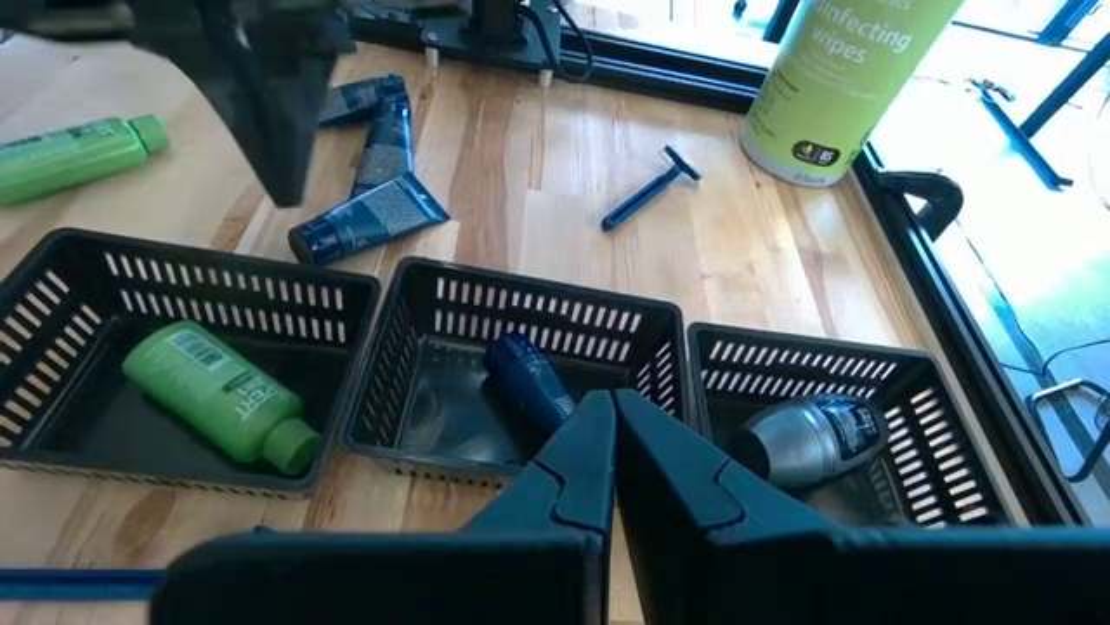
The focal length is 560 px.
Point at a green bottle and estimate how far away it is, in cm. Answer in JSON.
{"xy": [52, 162], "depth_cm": 33.0}
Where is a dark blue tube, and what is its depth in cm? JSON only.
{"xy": [526, 382], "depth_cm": 28.7}
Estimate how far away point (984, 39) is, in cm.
333.6
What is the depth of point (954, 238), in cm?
202.6
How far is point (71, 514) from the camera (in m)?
0.238
